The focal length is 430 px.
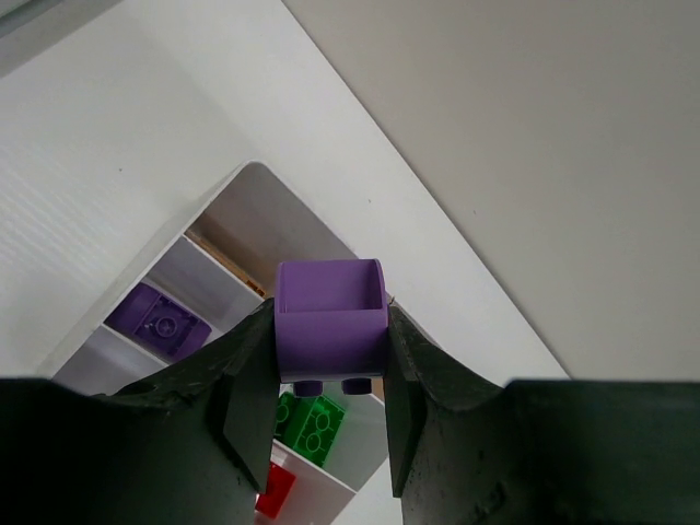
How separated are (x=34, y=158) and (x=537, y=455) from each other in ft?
1.05

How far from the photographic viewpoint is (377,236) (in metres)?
0.44

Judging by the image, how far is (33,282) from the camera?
25.4 centimetres

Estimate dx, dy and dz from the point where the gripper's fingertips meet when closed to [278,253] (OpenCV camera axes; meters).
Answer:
(-0.041, -0.025, 0.131)

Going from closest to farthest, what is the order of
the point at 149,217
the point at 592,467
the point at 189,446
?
1. the point at 592,467
2. the point at 189,446
3. the point at 149,217

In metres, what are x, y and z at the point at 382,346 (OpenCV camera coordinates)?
(0.009, 0.023, 0.125)

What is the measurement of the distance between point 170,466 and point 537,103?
1.270 ft

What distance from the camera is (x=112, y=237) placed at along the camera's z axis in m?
0.28

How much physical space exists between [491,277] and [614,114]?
26.1cm

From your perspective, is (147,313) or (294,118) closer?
(147,313)

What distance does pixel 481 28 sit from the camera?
0.33 metres

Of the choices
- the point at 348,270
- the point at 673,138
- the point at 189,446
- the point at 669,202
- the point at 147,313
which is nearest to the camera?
the point at 189,446

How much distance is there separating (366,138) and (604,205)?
0.780 ft

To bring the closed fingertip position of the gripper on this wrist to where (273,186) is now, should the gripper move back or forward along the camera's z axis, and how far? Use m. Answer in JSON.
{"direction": "forward", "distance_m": 0.070}

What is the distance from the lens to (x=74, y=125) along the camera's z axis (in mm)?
278

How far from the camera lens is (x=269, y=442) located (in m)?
0.12

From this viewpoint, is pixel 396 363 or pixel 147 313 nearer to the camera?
pixel 396 363

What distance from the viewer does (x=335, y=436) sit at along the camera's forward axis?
0.32 metres

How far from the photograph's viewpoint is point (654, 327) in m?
0.49

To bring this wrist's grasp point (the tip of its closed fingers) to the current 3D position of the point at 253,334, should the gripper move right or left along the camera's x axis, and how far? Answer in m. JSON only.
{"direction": "left", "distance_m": 0.019}

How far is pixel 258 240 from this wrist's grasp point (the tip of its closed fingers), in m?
0.14

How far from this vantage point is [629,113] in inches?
12.93

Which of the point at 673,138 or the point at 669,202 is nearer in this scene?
the point at 673,138

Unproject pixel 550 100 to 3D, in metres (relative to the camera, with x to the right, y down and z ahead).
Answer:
(0.165, -0.137, 0.350)

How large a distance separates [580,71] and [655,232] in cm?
17.7

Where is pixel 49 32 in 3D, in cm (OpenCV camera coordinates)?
(-20.2, -15.7, 28.5)
